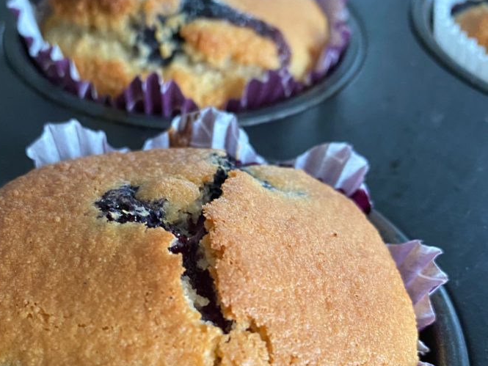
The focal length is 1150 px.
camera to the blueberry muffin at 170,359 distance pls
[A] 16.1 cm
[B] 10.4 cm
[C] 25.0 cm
A
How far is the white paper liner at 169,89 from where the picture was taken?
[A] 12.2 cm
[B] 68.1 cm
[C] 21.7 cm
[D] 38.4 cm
C
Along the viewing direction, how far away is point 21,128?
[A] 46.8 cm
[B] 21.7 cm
B
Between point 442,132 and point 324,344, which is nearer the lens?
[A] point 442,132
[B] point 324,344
B
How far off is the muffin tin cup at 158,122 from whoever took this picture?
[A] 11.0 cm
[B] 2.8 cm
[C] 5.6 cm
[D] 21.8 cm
D
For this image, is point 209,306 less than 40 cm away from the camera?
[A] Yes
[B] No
A
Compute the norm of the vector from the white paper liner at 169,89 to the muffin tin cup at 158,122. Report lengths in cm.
0.6 cm
